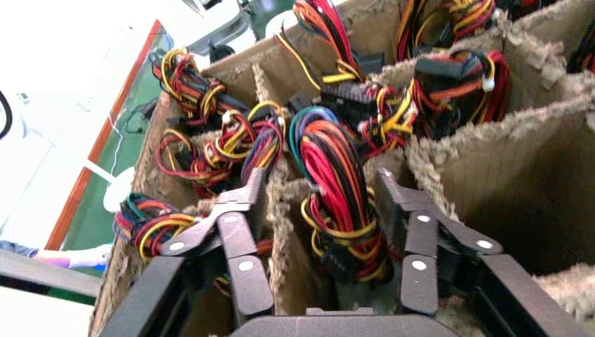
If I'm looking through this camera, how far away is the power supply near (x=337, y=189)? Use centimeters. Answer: 14.4
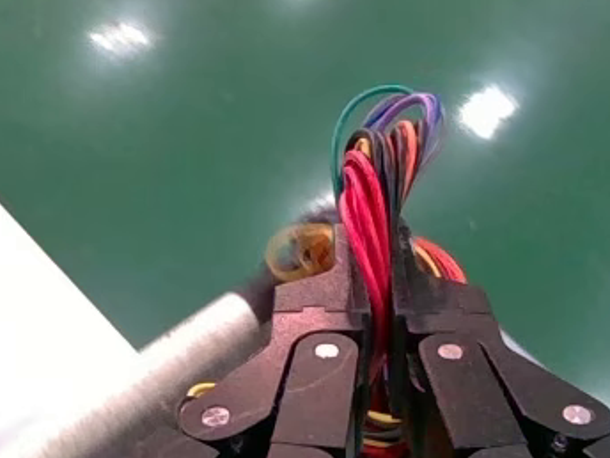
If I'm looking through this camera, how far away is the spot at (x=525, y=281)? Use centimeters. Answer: 197.5
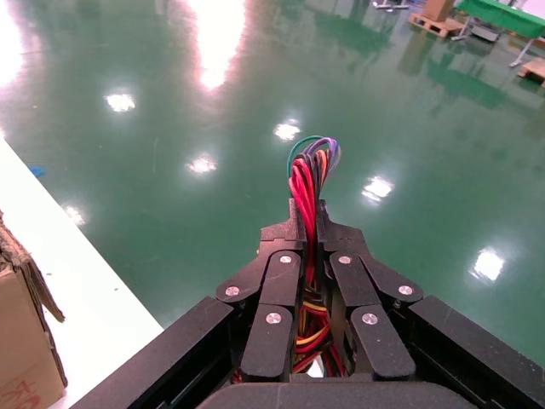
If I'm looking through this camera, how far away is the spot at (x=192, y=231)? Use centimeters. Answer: 173.1
